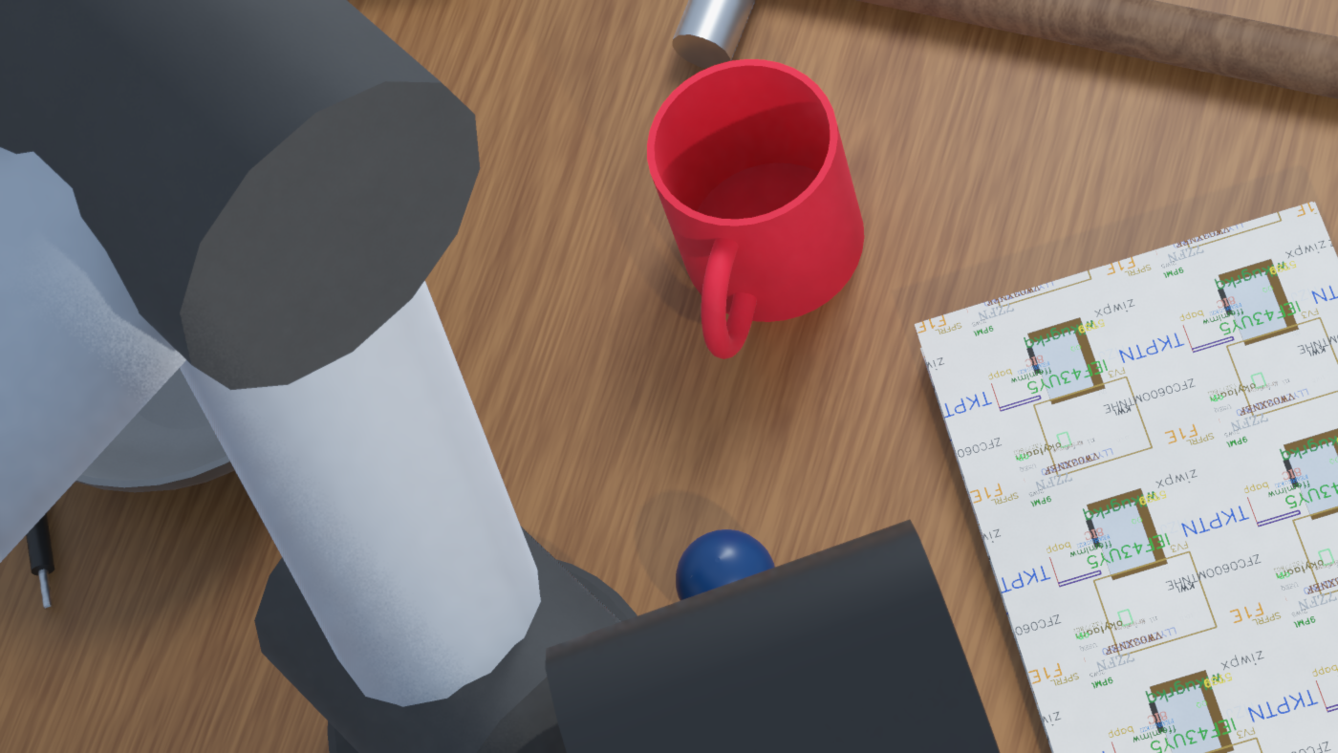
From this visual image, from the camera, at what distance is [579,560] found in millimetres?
1279

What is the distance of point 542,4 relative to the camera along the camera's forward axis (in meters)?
1.405

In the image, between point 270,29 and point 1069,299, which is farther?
point 1069,299

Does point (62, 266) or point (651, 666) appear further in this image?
point (62, 266)

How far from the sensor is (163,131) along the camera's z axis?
81.2 centimetres

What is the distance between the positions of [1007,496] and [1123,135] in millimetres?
181

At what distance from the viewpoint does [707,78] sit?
1.277 meters

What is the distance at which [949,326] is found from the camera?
127.1 centimetres

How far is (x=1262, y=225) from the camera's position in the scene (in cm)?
126.5

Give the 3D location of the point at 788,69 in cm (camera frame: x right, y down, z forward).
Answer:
(4.8, -12.3, 126.9)

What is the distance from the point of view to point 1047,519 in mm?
1225

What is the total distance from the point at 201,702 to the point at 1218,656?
0.407m

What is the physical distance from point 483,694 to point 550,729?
0.039 metres

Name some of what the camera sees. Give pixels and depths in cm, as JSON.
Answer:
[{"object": "plug", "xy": [41, 557], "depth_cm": 131.5}]

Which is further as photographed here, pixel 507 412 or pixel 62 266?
pixel 507 412

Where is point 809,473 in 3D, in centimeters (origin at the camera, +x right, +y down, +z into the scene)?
(5.6, 3.9, 127.8)

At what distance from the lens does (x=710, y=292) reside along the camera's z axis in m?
1.244

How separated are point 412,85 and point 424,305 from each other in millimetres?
138
